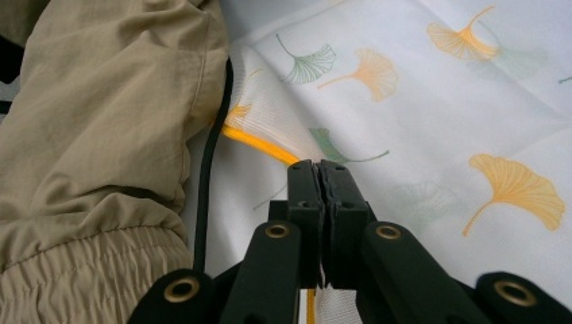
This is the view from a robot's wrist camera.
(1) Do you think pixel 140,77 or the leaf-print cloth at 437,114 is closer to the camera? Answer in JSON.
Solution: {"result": "pixel 140,77"}
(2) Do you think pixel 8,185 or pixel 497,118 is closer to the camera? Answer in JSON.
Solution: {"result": "pixel 8,185"}
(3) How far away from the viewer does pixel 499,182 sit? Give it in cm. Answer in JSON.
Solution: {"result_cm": 17.9}
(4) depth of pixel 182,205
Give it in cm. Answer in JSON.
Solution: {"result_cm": 19.8}
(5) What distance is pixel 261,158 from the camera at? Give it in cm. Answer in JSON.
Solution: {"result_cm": 21.5}
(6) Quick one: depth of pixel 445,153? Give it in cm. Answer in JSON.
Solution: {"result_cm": 19.4}
